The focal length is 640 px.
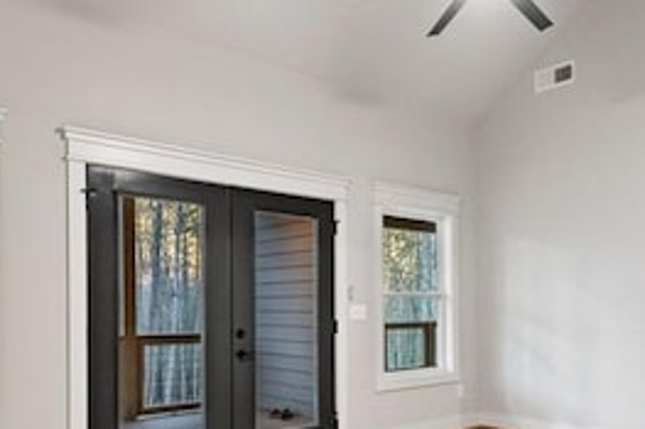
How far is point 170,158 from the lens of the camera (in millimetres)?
4610

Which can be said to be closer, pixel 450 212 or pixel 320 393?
pixel 320 393

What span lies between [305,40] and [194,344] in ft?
8.03

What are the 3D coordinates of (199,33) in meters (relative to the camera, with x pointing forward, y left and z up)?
(4.86, 0.81, 1.23)

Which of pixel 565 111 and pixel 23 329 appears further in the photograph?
pixel 565 111

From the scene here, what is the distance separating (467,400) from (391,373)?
111 cm

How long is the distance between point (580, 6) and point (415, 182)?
2.17m

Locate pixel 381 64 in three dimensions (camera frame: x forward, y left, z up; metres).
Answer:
(5.67, -0.56, 1.24)

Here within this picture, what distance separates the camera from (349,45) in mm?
5362

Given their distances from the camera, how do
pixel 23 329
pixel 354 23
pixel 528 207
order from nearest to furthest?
pixel 23 329, pixel 354 23, pixel 528 207

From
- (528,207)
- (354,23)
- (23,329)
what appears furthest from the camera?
(528,207)

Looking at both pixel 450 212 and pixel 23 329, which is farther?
pixel 450 212

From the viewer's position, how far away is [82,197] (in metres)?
4.23

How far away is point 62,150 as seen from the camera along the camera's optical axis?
4239mm

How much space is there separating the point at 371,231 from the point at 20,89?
285cm

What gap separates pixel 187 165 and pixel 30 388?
1.76m

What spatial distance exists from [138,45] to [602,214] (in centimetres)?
398

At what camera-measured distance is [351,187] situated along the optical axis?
5651 mm

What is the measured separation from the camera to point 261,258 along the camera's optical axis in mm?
5114

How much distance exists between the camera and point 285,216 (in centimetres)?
525

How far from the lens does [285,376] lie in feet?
17.1

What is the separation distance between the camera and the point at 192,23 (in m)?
4.77

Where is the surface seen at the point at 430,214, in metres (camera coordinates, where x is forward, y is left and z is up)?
(6.31, -1.12, -0.03)
